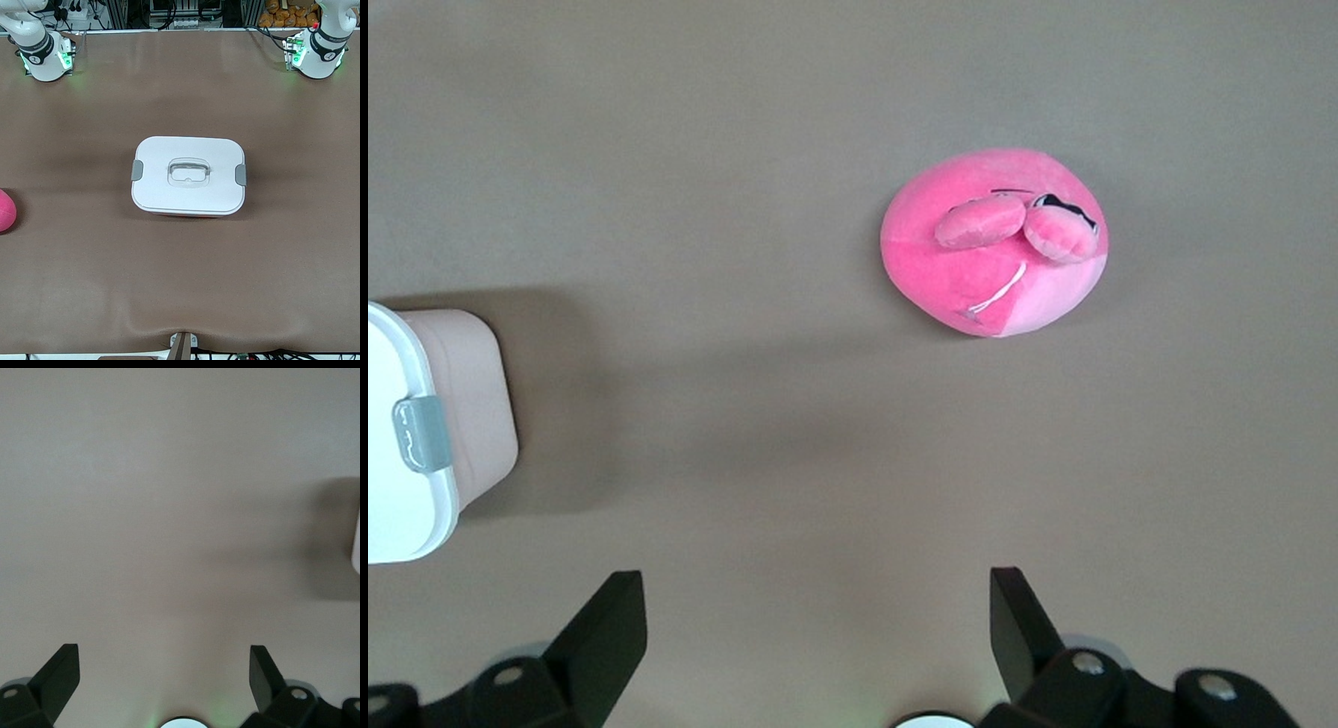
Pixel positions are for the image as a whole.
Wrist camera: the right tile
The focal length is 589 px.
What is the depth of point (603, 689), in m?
0.127
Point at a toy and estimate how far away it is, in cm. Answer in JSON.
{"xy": [999, 260], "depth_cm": 43.9}
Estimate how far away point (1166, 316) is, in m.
0.576
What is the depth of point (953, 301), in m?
0.472
